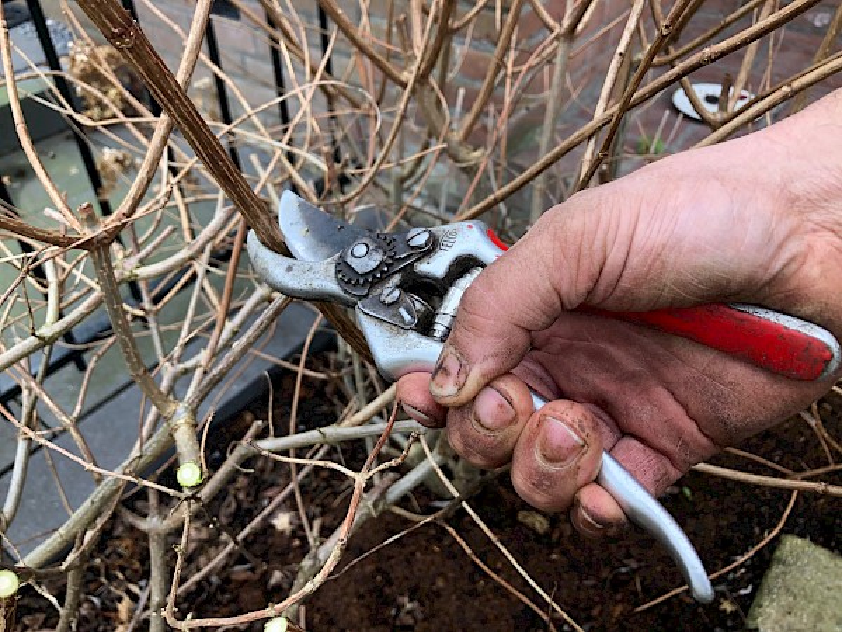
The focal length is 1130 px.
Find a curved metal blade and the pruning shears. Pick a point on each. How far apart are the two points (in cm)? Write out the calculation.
Curved metal blade: at (313, 229), depth ≈ 40.5 cm
Pruning shears: at (434, 292), depth ≈ 41.5 cm
Offset across the image ≈ 4.9 cm
Depth offset = 41.5 - 40.5 = 1.0 cm
Straight-line distance = sqrt(offset across the image^2 + depth offset^2) = sqrt(4.9^2 + 1.0^2) = 5.0 cm
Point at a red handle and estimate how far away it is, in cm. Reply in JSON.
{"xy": [743, 333], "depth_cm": 38.2}
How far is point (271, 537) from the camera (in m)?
0.578
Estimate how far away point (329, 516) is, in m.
0.581
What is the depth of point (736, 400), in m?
0.414
